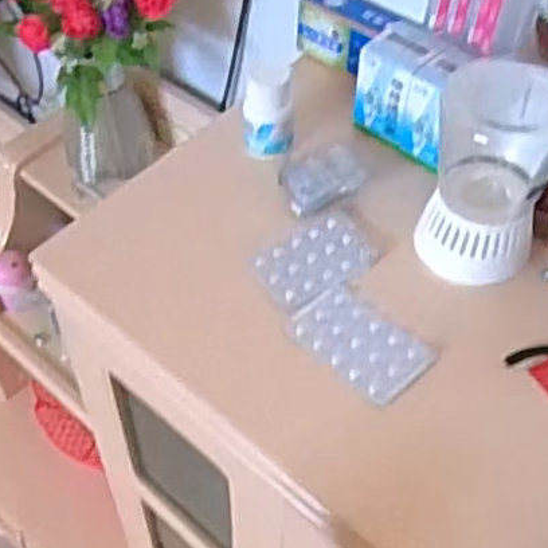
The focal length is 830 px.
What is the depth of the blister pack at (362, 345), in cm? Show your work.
Endpoints: (308, 302), (411, 386)
Actual span: about 8.6 cm
Span in pixels = sqrt((411 - 308)^2 + (386 - 302)^2) = 133 px
Distance = focal length * actual span / span in pixels = 830 * 8.6 / 133 = 53.7 cm
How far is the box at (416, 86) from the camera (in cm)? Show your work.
Endpoints: (425, 27), (386, 144)
Actual span: about 9.1 cm
Span in pixels = sqrt((425 - 386)^2 + (144 - 27)^2) = 123 px
Distance = focal length * actual span / span in pixels = 830 * 9.1 / 123 = 61.4 cm
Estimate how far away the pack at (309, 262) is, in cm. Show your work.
Endpoints: (263, 288), (365, 230)
Actual span: about 8.2 cm
Span in pixels = sqrt((365 - 263)^2 + (288 - 230)^2) = 117 px
Distance = focal length * actual span / span in pixels = 830 * 8.2 / 117 = 58.2 cm
